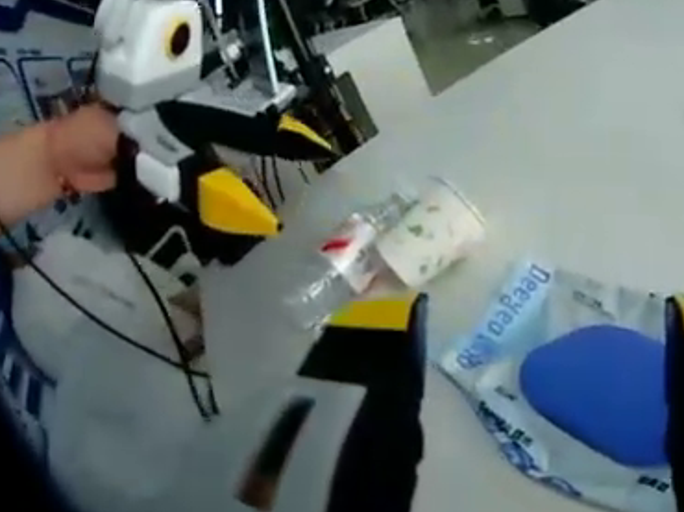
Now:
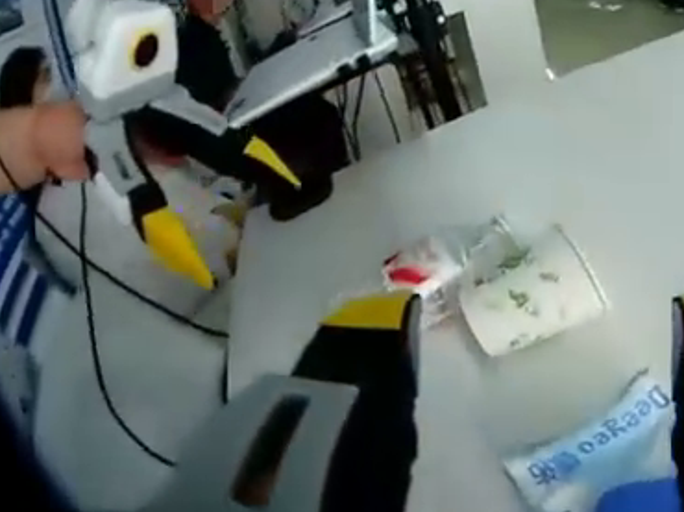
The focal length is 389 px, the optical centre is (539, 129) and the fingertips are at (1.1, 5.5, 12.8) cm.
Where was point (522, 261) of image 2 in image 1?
[413, 206]
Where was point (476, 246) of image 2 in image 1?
[382, 214]
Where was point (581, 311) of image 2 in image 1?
[465, 227]
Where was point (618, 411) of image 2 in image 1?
[508, 288]
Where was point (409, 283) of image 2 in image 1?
[339, 250]
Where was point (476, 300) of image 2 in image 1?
[386, 241]
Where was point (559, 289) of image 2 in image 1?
[443, 214]
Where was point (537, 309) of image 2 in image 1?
[431, 234]
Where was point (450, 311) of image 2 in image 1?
[376, 267]
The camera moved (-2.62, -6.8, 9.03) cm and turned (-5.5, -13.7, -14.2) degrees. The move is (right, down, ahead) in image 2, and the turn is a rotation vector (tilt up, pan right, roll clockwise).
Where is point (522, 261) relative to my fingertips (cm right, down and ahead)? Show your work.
Match in image 1: (413, 206)
Lens distortion: small
Corrected for the turn = (413, 206) rotated by (5.5, 13.7, 14.2) degrees = (501, 145)
Parallax in y = 145 - 261 = -116 px
Pixels from centre = 145 - 129 = 16 px
Depth = (focal length * move down - pixels from centre * move ahead) / parallax = (389 * (-6.8) - 16 * 9.03) / (-116) = (-2645.2 - 144.48) / (-116) = -2789.68 / (-116) = 24.0 cm
Right of the camera ≈ -1.1 cm
Down from the camera ≈ 8.6 cm
Offset = (right, down, depth) - fingertips = (-1.1, 8.6, 24.0) - (1.1, 5.5, 12.8) = (-2.2, 3.1, 11.2) cm
Is that point where the fingertips would close? no
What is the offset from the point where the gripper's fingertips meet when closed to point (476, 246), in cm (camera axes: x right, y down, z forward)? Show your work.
Match in image 1: (382, 214)
Lens distortion: noticeable, but triangulation still works here
Corrected for the turn = (382, 214) rotated by (5.5, 13.7, 14.2) degrees = (473, 145)
Parallax in y = 145 - 246 = -101 px
Pixels from centre = 145 - 129 = 16 px
Depth = (focal length * move down - pixels from centre * move ahead) / parallax = (389 * (-6.8) - 16 * 9.03) / (-101) = (-2645.2 - 144.48) / (-101) = -2789.68 / (-101) = 27.6 cm
Right of the camera ≈ -4.7 cm
Down from the camera ≈ 8.7 cm
Offset = (right, down, depth) - fingertips = (-4.7, 8.7, 27.6) - (1.1, 5.5, 12.8) = (-5.8, 3.2, 14.8) cm
Is that point where the fingertips would close? no
